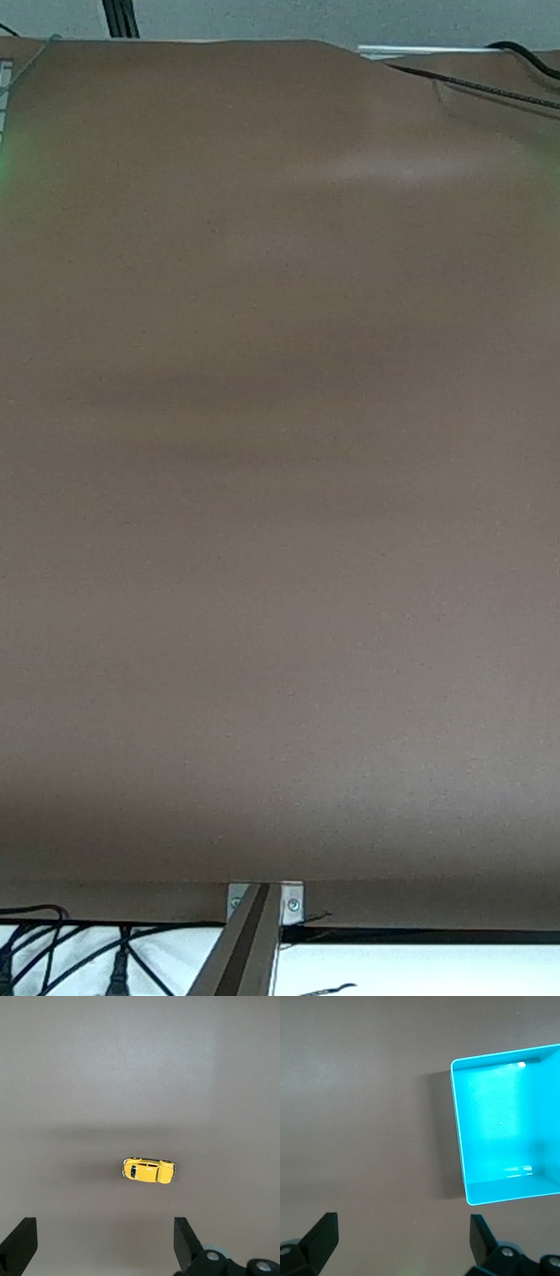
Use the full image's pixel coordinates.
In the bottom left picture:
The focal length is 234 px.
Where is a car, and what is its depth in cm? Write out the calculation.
Pixel: (147, 1169)
Edges: (121, 1167), (174, 1173)
Size in the image = sqrt((174 - 121)^2 + (1173 - 1167)^2) = 53 px
True size ≈ 11.0 cm
Distance = focal length * true size / size in the image = 234 * 11.0 / 53 = 48.6 cm
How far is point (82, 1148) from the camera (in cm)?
50.8
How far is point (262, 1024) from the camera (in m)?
0.449
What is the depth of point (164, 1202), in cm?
52.5
